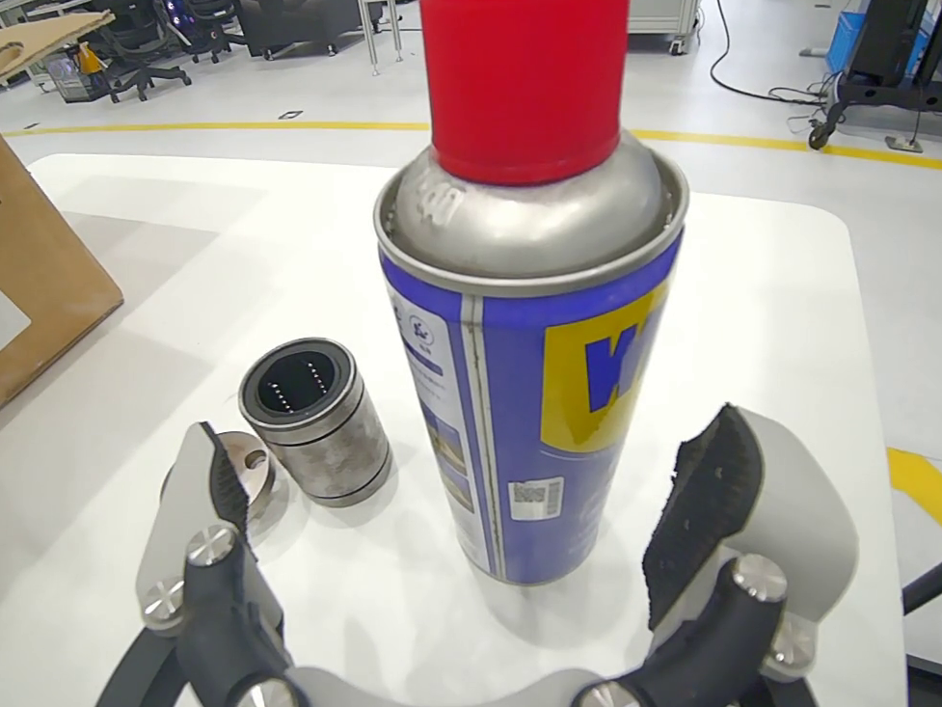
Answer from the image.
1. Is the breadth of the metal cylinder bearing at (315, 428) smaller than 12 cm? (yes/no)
Yes
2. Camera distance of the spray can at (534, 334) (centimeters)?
8.2 cm
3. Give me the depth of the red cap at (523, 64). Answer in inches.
2.6 in
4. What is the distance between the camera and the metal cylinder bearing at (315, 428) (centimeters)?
18.3 cm
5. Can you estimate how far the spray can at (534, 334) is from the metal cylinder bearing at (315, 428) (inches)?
4.9 in
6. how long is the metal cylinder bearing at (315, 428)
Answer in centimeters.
8.2 cm
